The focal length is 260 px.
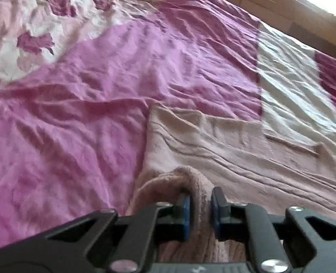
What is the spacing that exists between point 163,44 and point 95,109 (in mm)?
364

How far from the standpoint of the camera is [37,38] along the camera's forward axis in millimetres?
460

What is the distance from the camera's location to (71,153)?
29.1cm

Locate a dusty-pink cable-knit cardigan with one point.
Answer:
[265,156]

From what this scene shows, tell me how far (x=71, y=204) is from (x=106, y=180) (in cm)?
5.1

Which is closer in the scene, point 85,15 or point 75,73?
point 75,73

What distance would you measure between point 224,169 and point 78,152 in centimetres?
18.6

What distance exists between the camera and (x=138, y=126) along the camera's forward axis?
0.367 metres

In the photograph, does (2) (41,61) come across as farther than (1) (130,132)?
Yes

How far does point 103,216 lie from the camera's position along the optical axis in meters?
0.093

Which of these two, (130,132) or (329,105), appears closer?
(130,132)

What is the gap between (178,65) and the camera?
1.928 ft

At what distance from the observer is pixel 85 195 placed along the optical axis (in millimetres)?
254

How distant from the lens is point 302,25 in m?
2.032

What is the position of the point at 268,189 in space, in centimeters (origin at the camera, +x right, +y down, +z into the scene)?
(13.3, 7.1, 32.3)

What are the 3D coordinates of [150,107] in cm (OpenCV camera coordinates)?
(-2.8, -4.4, 40.1)

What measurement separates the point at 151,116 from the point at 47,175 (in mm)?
174

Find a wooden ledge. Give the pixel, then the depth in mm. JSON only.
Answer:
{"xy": [316, 21], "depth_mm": 1980}

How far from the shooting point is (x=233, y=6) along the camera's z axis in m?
1.088
